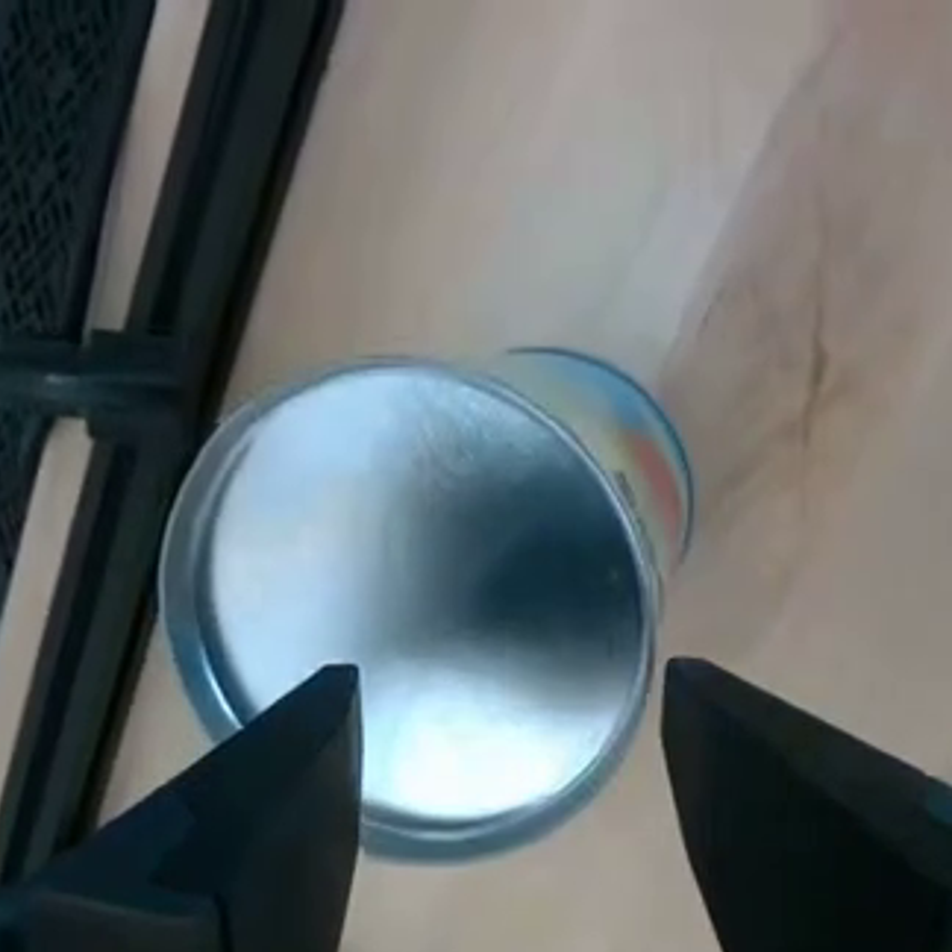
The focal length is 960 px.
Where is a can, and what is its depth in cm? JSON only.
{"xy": [427, 530], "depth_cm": 12.5}
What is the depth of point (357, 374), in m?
0.123
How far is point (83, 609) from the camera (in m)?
0.239
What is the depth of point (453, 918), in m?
0.242
